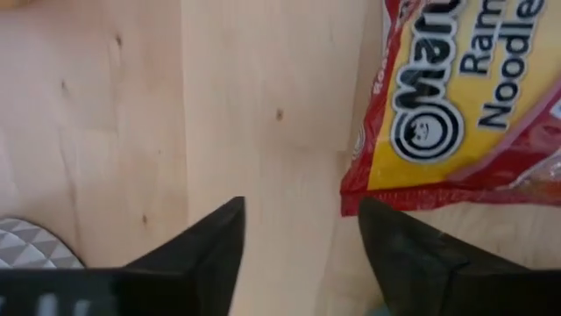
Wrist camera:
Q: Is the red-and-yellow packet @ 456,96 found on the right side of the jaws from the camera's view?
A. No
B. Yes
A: B.
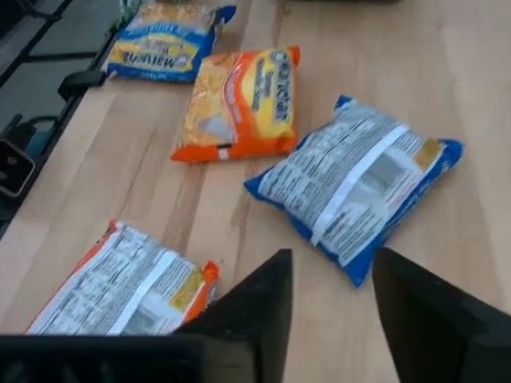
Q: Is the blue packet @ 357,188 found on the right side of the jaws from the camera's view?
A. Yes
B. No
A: A.
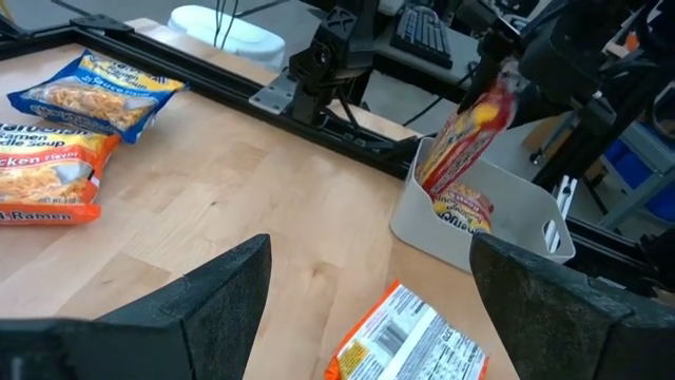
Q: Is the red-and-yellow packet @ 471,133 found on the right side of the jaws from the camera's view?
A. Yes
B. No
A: A.
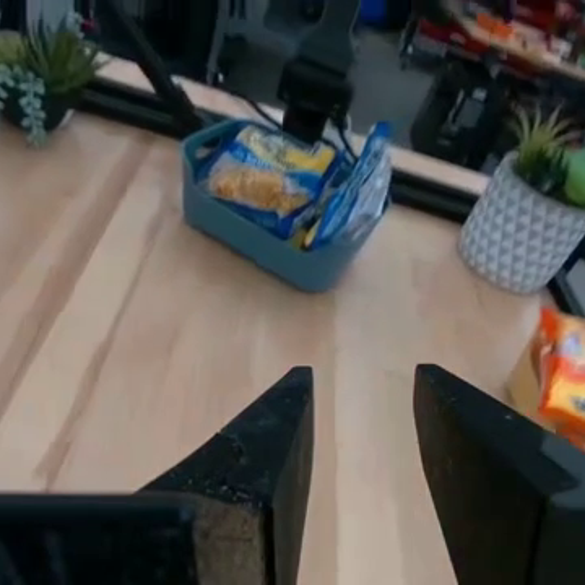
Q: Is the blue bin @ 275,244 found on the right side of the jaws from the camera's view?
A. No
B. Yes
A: A.
